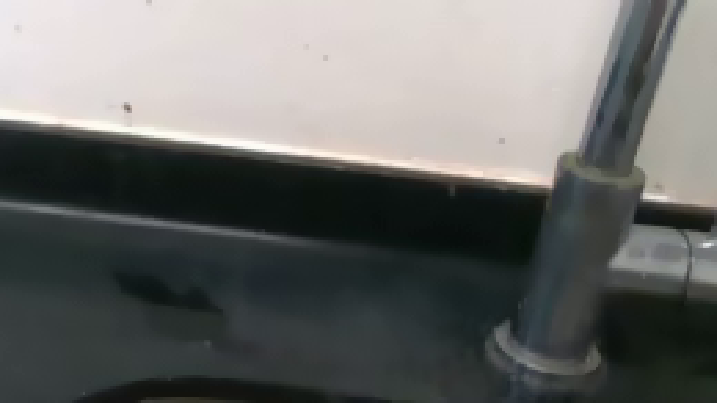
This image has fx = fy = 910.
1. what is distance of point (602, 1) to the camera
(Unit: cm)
48.1 centimetres
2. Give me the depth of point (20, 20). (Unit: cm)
47.0 centimetres
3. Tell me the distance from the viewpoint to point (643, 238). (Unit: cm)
41.5 centimetres
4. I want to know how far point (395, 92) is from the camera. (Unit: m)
0.494 metres
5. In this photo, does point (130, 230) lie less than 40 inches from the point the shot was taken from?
Yes
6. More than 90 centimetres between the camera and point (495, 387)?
No
